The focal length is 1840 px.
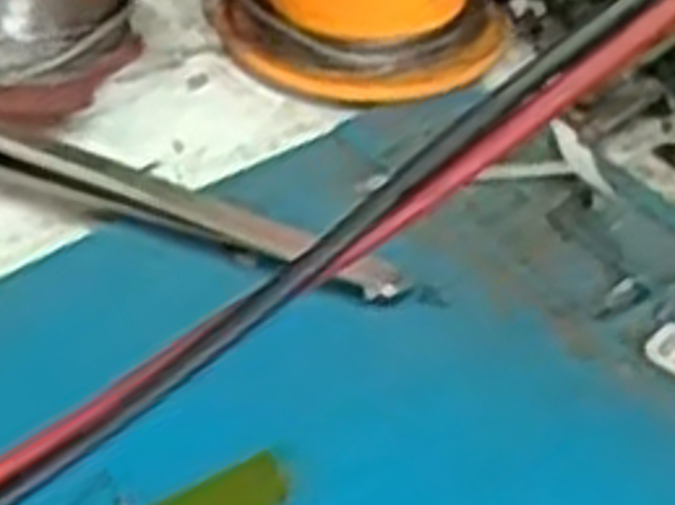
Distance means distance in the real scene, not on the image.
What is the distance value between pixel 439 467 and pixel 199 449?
0.034m

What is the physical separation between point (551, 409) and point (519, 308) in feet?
0.070

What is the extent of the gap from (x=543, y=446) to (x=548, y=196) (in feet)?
0.185

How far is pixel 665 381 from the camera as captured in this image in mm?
276

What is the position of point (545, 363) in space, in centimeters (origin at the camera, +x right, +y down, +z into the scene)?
(3.2, 1.7, 27.8)

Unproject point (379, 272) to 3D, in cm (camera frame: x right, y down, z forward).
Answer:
(0.7, 0.3, 28.8)

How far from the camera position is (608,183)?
31.0cm

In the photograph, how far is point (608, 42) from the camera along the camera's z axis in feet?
0.740

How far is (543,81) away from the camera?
0.225 metres

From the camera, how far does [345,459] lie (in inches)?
10.25

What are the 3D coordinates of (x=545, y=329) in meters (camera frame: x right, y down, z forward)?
(0.032, 0.012, 0.283)

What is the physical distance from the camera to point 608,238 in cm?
29.9

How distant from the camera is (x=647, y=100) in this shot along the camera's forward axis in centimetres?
32.6

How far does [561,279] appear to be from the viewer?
0.291m

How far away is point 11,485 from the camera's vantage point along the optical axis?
215mm
